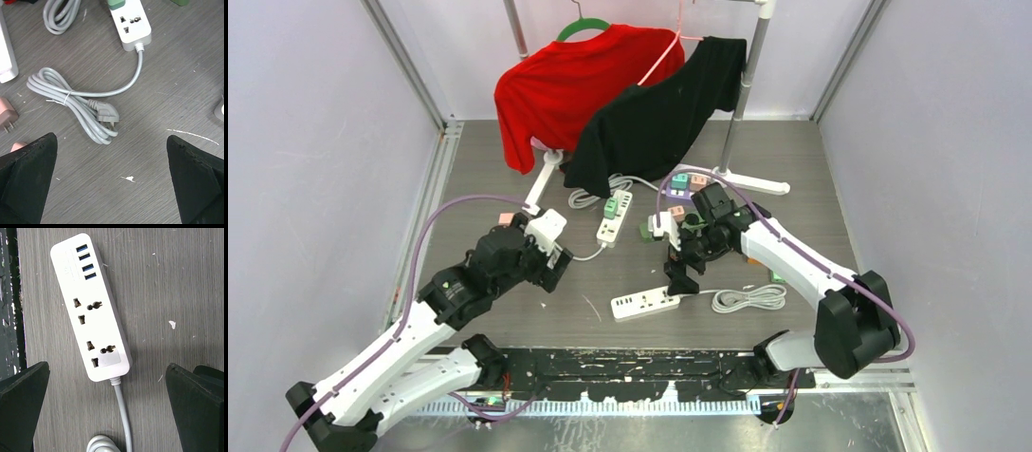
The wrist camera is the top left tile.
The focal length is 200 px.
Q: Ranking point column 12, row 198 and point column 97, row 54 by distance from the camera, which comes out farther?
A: Point column 97, row 54.
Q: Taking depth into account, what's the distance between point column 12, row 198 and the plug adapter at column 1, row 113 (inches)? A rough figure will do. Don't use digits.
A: Twelve inches.
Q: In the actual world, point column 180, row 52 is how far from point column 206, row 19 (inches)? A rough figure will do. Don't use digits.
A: Three inches.
